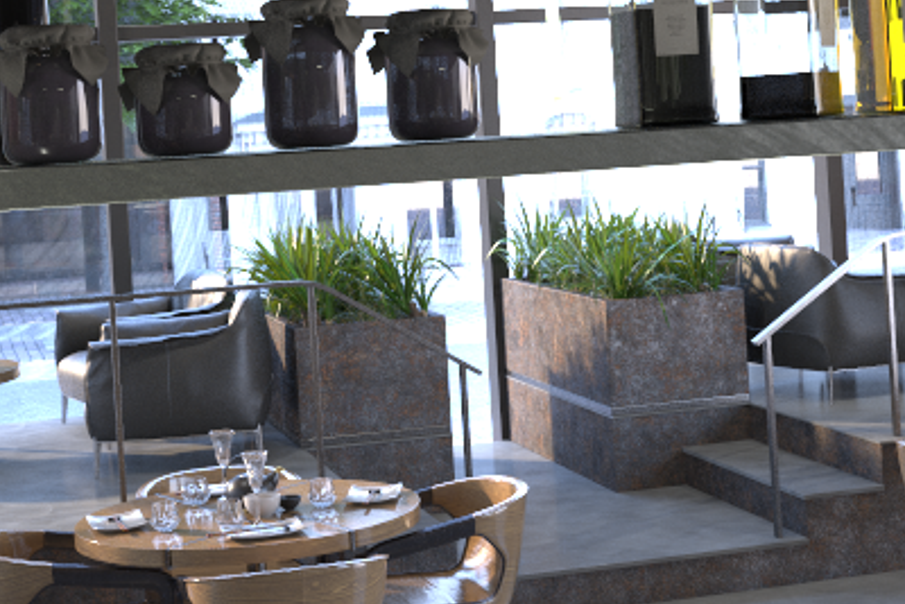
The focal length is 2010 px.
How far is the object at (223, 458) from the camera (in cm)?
666.0
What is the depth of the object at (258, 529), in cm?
603.2
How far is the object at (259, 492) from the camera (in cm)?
618.1
